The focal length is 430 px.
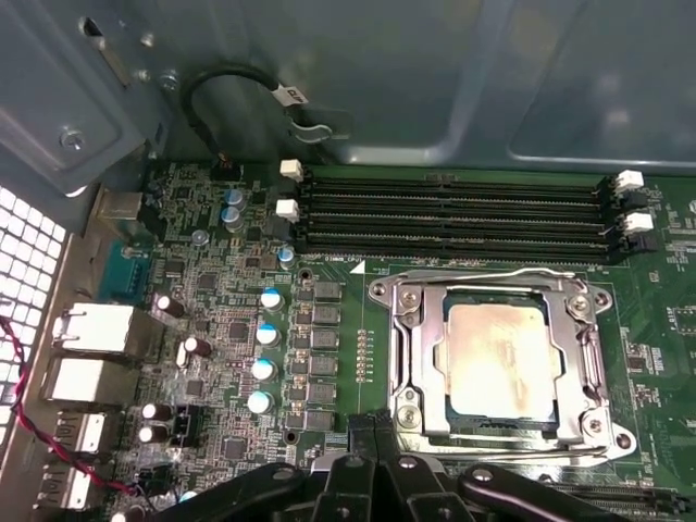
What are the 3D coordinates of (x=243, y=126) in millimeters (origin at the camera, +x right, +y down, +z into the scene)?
(-44, -60, 185)

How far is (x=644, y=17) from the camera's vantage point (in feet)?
0.428

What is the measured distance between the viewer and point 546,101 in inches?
6.50

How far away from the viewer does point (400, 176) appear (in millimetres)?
204

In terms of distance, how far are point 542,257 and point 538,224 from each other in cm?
1.6

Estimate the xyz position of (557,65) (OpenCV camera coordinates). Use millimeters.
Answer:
(74, -70, 149)

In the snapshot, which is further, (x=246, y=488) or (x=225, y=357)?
(x=225, y=357)

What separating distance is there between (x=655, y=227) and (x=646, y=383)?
7.1cm

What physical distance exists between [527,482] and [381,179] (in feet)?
0.458

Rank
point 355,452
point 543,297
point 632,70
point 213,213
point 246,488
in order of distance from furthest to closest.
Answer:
point 213,213
point 543,297
point 632,70
point 355,452
point 246,488

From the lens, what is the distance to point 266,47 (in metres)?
0.150

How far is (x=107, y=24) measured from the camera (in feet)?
0.423

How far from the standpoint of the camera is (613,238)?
0.598ft

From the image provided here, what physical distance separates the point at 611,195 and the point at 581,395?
8.8 centimetres

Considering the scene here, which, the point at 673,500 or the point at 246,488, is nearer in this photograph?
the point at 246,488

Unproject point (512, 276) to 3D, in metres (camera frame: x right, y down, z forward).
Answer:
(0.071, 0.005, 0.183)

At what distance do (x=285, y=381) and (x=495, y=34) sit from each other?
146mm

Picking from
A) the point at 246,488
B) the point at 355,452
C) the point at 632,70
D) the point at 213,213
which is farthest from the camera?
the point at 213,213

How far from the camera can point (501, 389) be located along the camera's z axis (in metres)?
0.162

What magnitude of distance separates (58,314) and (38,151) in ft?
0.188

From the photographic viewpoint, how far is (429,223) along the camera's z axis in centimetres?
19.3

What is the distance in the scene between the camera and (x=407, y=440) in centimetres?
16.1
